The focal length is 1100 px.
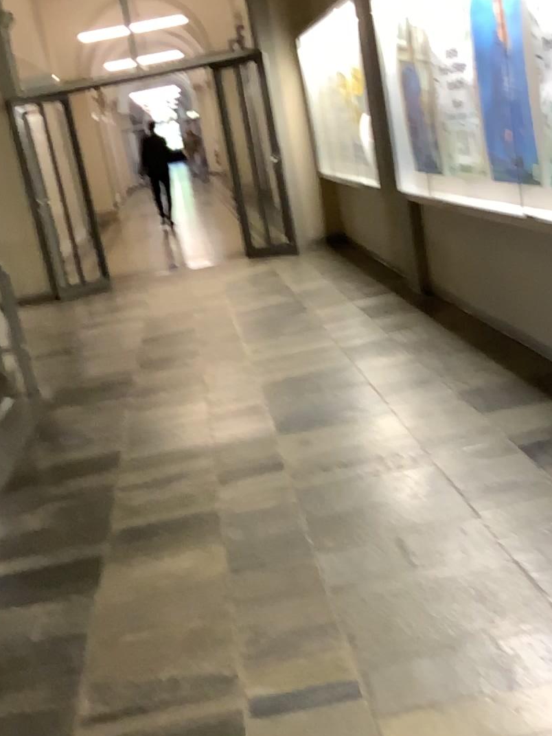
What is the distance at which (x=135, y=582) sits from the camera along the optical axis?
3783 millimetres

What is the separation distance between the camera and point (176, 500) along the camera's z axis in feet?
15.0

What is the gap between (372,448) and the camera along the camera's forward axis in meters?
4.74

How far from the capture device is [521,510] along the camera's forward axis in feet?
12.4

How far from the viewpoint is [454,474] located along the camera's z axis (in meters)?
4.26

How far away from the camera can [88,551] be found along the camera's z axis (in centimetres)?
418

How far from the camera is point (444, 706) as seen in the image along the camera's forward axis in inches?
103

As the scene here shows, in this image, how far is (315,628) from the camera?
10.4ft

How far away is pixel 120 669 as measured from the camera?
3124 mm
